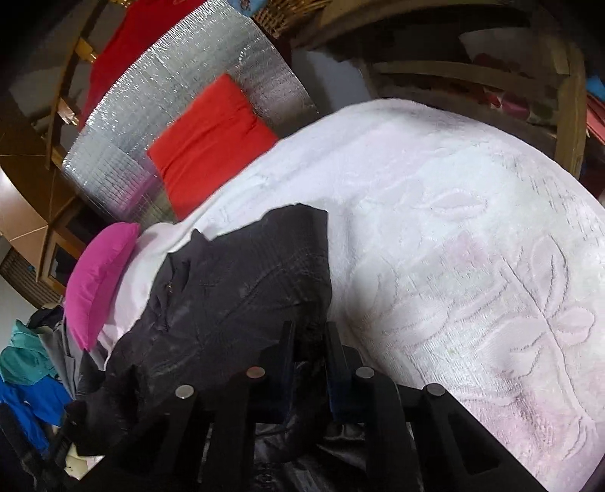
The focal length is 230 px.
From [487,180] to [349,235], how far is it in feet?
0.51

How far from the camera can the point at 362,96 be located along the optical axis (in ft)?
2.28

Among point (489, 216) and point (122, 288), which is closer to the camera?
point (489, 216)

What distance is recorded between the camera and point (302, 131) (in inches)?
18.98

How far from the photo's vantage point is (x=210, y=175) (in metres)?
0.58

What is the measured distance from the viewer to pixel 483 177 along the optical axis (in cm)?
16.5

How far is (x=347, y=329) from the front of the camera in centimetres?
17.0

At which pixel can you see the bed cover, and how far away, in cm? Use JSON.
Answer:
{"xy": [473, 246], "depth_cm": 14.4}

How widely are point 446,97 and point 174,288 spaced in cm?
82.8

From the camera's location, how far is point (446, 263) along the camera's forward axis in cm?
15.1

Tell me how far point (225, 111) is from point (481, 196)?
0.69m

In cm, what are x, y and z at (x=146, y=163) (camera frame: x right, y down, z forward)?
(-63.3, -40.6, 69.2)

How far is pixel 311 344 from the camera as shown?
12.8cm

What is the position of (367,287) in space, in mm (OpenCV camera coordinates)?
(48, 16, 179)

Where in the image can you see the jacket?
(242, 288)

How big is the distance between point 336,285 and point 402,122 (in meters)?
0.29

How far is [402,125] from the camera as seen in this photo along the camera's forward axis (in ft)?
0.93

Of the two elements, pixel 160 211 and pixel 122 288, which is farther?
pixel 160 211

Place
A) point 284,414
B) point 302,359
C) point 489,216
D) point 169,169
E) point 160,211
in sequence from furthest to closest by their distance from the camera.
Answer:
point 160,211
point 169,169
point 489,216
point 302,359
point 284,414
